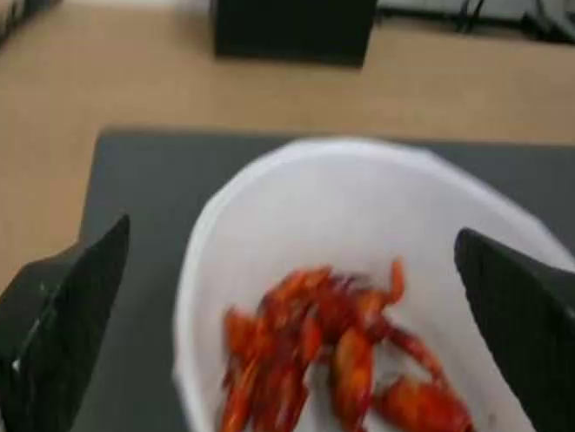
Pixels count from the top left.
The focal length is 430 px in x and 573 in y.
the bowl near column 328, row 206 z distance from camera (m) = 0.29
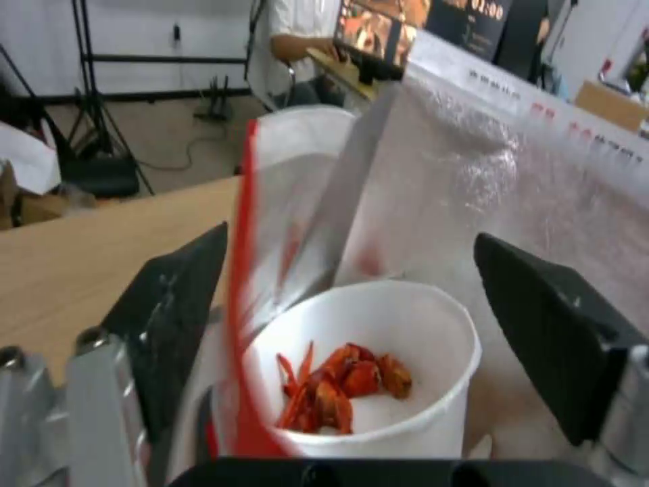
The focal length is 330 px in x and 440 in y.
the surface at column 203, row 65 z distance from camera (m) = 2.79
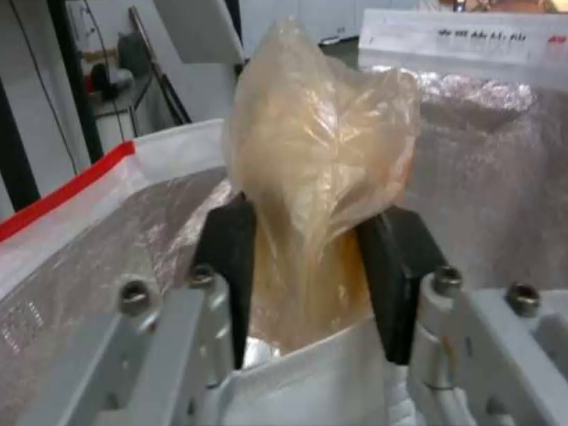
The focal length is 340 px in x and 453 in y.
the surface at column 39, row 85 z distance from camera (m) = 0.98
